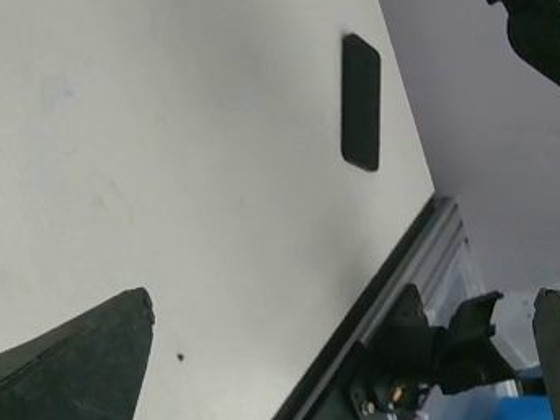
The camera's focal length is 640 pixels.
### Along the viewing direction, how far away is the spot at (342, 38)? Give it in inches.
Approximately 27.5 in.

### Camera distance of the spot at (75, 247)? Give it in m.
Somewhere near 0.406 m.

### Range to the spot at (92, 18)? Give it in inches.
It's about 17.1 in away.

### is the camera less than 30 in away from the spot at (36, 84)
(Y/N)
Y

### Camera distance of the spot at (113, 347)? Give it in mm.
It's about 129 mm away.

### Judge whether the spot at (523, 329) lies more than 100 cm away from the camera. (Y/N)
N

